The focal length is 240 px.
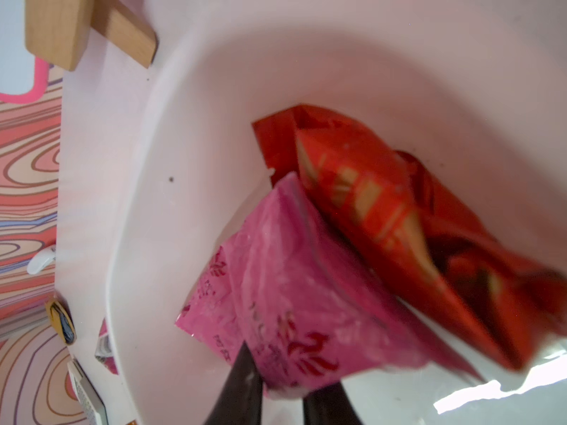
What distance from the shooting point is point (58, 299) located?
551mm

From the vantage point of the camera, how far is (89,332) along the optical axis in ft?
1.40

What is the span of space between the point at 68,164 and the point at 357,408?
16.69 inches

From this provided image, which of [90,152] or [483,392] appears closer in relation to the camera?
[483,392]

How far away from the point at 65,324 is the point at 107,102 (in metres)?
0.49

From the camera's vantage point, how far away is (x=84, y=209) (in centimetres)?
32.5

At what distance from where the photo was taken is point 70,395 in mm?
591

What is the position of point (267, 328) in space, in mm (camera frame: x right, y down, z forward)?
(-5, 30, 67)

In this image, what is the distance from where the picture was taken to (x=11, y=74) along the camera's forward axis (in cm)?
15.4

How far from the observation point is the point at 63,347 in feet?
2.09

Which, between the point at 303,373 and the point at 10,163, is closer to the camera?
the point at 303,373

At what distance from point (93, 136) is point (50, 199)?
0.26 meters

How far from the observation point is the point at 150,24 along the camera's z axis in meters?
0.17

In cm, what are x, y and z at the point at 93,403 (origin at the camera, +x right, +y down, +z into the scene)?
(-36.1, 34.0, 46.2)

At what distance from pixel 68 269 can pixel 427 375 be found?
1.887 feet

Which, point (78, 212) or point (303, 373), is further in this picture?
point (78, 212)

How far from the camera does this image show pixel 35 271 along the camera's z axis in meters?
0.50
